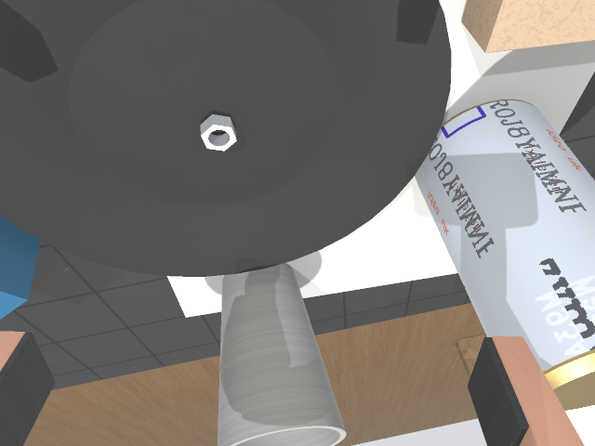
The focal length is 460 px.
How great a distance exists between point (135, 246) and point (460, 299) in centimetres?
26.9

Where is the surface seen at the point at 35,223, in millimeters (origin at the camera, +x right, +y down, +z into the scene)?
(-112, 0, 199)

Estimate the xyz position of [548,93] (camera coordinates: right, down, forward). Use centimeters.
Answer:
(11.7, -6.0, 21.6)

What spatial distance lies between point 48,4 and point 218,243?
0.435 ft

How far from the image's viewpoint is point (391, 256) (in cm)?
30.5

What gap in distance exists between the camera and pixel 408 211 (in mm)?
269

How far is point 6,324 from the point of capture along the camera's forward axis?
0.294 m

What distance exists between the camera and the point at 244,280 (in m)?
0.272

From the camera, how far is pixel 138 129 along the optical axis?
187mm

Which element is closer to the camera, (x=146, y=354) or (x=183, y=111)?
(x=183, y=111)

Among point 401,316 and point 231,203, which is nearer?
point 231,203

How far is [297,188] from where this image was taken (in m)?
0.228

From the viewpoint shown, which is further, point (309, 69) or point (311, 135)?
point (311, 135)

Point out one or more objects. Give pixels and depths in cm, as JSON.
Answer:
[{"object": "can", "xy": [521, 234], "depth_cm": 17.1}, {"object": "plate", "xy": [178, 64], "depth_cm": 16.8}, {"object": "cup", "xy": [271, 366], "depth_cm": 23.2}, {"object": "nut", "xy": [220, 139], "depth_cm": 19.5}]

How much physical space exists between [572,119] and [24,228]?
0.266 metres

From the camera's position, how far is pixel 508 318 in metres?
0.167

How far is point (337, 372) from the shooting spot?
2660 millimetres

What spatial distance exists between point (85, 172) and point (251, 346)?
4.61 inches
